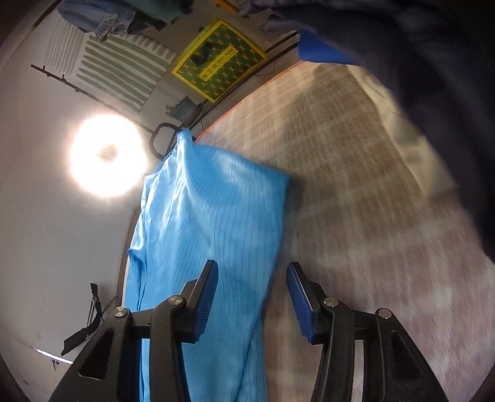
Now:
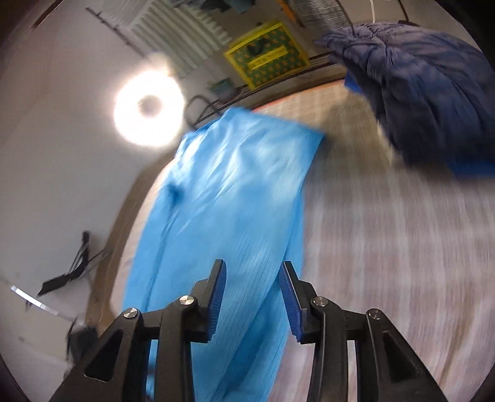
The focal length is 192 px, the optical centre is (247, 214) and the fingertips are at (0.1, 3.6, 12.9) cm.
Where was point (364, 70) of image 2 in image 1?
[325, 4]
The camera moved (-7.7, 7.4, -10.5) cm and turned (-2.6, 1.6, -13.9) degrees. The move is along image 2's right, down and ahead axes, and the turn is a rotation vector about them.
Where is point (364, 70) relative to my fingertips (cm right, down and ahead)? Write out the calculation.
Same point in image 1: (325, 4)
Lens distortion: too large to triangulate
Depth by eye ≈ 13.4 cm
Right of the camera ≈ 12.8 cm
Down from the camera ≈ -15.8 cm
Offset = (right, down, depth) - fingertips = (12.8, -15.8, 13.4) - (0.1, 3.6, 12.9) = (12.7, -19.4, 0.5) cm
Is that point where the fingertips would close? no
